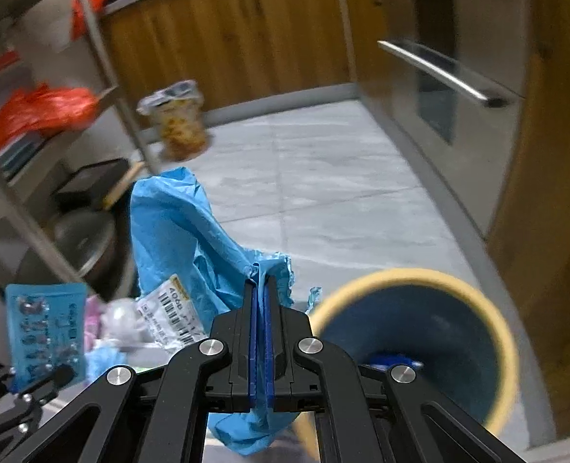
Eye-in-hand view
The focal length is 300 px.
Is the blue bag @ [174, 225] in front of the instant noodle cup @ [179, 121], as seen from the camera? Yes.
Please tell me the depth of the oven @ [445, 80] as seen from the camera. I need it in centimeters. 45.8 cm.
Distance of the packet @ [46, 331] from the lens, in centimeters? 15.1 cm.
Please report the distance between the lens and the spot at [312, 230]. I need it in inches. 31.6 in.
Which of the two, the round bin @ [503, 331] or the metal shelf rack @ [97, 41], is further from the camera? The metal shelf rack.
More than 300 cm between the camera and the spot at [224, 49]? No.
